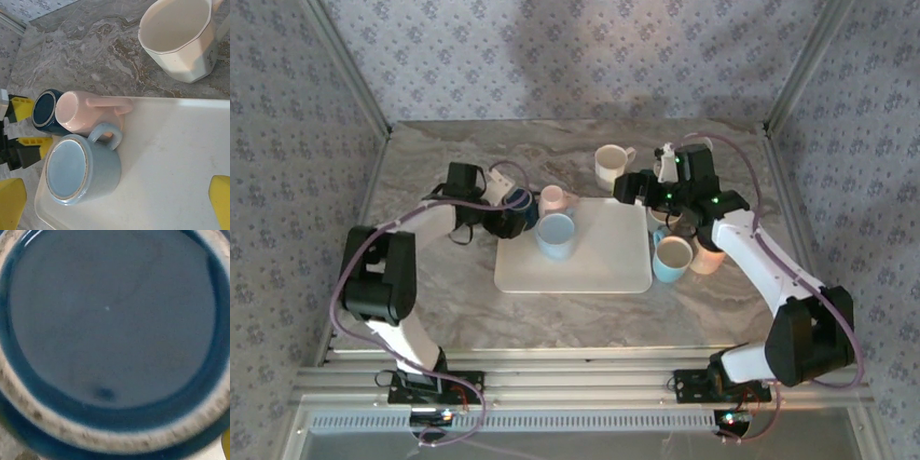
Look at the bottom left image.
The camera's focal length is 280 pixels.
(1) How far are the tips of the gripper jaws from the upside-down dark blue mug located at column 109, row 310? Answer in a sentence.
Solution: The separation between the fingertips and the upside-down dark blue mug located at column 109, row 310 measures 0.046 meters.
